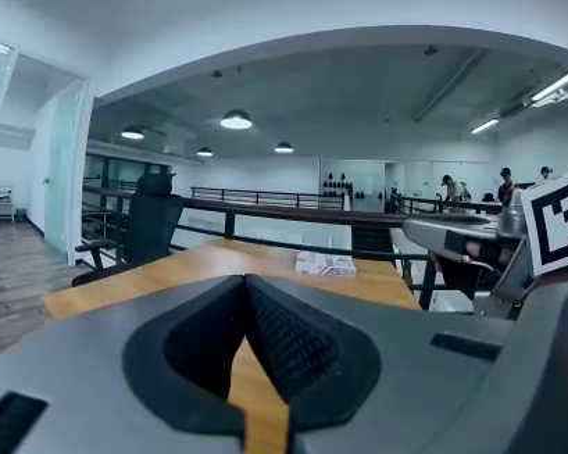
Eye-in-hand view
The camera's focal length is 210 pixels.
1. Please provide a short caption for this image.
Gripper view of a wooden table beside a mezzanine railing
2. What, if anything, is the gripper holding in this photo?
Nothing.
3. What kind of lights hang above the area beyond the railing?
Dome-shaped pendant lights.
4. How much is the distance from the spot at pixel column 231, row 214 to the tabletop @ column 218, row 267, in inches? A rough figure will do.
26 inches
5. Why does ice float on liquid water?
Ice floats because water expands as it freezes, making ice less dense than liquid water.
